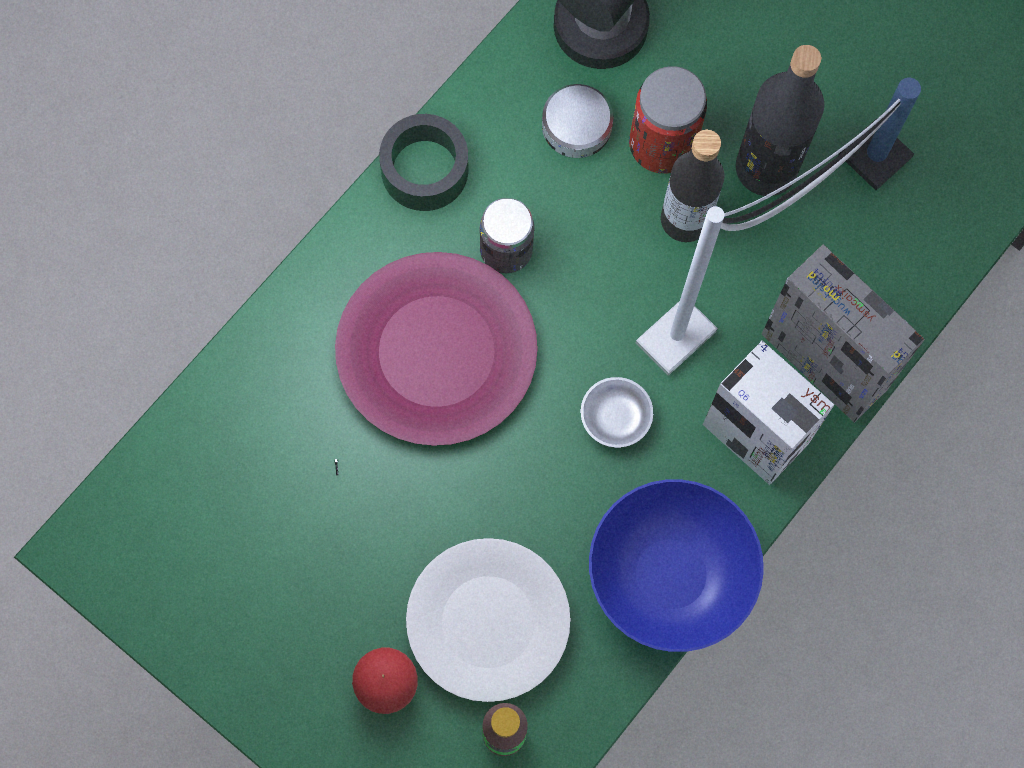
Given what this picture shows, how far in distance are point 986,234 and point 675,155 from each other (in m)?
0.389

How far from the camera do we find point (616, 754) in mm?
3081

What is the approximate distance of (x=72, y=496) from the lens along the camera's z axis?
2.215m

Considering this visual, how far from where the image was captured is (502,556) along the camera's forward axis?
86.14 inches

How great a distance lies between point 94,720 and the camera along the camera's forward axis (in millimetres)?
3083

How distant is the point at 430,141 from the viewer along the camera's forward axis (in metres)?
2.342

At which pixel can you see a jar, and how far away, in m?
(666, 118), 2.204 m

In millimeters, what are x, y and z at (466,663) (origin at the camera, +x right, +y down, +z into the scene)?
(-51, 312, 2165)

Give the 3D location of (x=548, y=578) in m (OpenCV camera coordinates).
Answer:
(0.041, 0.219, 2.177)

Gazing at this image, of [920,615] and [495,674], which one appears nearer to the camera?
[495,674]

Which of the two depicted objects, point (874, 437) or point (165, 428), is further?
point (874, 437)

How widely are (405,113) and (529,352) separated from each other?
122.5 centimetres

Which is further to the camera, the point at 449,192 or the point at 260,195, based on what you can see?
the point at 260,195

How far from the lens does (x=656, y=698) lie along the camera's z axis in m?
3.106

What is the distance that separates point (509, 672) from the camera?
215.9 centimetres

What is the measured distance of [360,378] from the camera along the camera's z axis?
7.367ft

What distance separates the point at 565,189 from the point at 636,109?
14.8cm

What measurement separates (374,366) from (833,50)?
0.691m
